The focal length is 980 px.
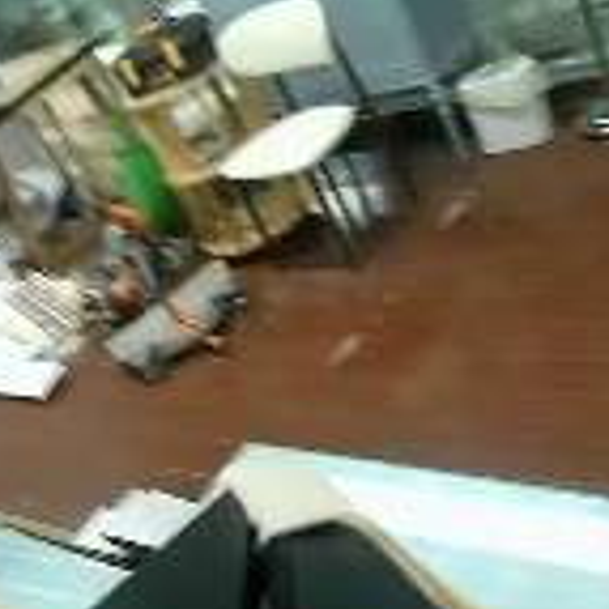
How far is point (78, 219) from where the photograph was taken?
3912mm

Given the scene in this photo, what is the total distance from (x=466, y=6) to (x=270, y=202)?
94.2 cm

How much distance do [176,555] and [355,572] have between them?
2.8 centimetres

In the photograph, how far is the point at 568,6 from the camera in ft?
10.589

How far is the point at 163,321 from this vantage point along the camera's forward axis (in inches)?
117.80

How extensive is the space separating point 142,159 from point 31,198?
0.745 meters

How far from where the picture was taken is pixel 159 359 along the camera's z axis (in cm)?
287.4

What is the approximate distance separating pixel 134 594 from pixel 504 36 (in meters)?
3.472

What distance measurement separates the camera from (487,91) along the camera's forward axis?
10.396 ft

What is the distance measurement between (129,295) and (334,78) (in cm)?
106.2

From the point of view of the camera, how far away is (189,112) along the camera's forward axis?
340.0 cm

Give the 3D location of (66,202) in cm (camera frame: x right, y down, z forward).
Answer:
(-96.4, -41.4, 390.8)

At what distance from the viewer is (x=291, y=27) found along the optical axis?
10.143ft

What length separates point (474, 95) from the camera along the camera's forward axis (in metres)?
3.203

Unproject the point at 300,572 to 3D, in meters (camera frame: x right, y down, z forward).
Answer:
(-0.001, 0.041, 0.150)

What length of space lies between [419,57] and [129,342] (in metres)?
1.311

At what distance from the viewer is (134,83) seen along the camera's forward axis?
320.6 centimetres

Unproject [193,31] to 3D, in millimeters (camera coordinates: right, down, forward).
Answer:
(-360, -885, 3166)
